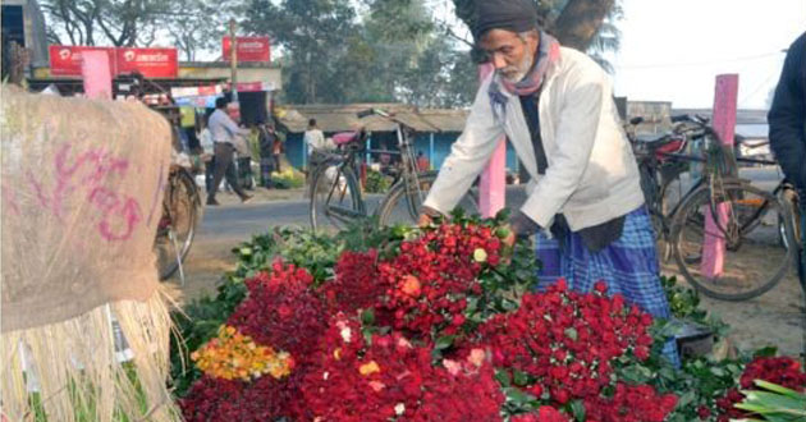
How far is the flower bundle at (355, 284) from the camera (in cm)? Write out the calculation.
Endpoints: (351, 251), (351, 312)
True size ≈ 21.0 cm
Apparent size = 312 - 251 = 61 px
Focal length ≈ 770 px
Distance = focal length * true size / apparent size = 770 * 21.0 / 61 = 265.1 cm
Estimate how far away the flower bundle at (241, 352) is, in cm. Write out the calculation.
Endpoints: (190, 355), (293, 364)
True size ≈ 33.3 cm
Apparent size = sqrt((293 - 190)^2 + (364 - 355)^2) = 103 px
Distance = focal length * true size / apparent size = 770 * 33.3 / 103 = 248.9 cm
